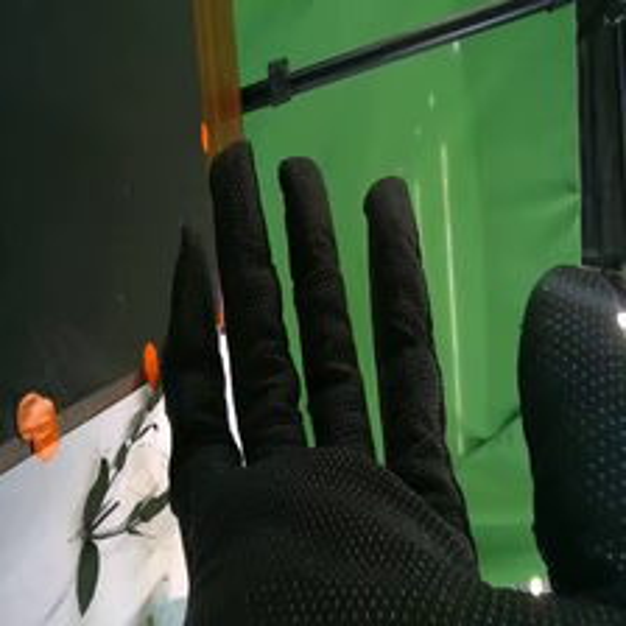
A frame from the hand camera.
Do you have the leafy sprig in sight? Yes or no? -> yes
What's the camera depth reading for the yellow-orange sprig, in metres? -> I can't find the yellow-orange sprig in this picture.
Find the depth of the point at (x=57, y=437). Answer in metres. -> 0.160 m
